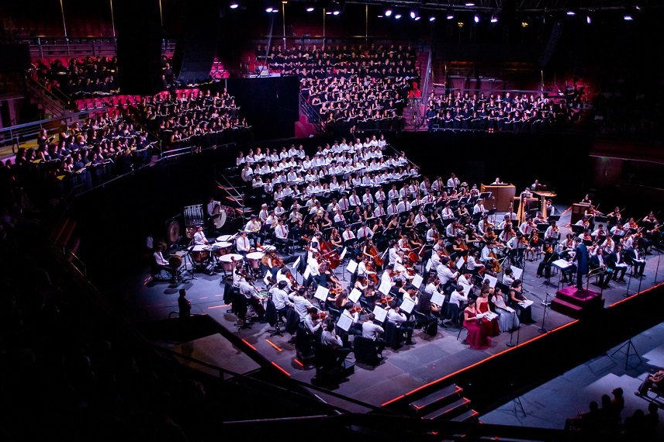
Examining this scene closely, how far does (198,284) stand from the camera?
620 inches

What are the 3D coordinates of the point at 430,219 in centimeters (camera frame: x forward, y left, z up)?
(1838, -303, 3)

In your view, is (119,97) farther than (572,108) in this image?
No

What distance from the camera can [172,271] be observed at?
15551 mm

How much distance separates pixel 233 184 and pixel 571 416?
13.3 metres

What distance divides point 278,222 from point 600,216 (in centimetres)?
1033

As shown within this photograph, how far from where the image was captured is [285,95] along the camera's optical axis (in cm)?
2589

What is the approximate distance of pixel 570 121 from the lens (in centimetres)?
2536

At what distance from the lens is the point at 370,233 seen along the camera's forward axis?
16.8 m

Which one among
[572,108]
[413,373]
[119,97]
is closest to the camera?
[413,373]

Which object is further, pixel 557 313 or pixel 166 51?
pixel 166 51

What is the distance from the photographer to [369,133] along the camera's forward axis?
26.0 m

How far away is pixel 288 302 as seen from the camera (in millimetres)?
12484

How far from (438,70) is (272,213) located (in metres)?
16.8

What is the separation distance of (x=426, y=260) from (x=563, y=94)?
638 inches

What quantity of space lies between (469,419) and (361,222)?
834cm

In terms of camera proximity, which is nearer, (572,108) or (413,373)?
(413,373)

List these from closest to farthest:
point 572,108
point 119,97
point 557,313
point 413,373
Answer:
point 413,373 → point 557,313 → point 119,97 → point 572,108

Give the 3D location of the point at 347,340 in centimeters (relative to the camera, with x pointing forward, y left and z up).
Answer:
(1172, -30, -236)

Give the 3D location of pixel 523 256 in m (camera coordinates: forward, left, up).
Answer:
(18.06, -5.82, -1.07)

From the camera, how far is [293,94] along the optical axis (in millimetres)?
26094

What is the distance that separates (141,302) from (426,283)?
673 cm

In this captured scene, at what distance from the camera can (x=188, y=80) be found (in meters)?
15.5
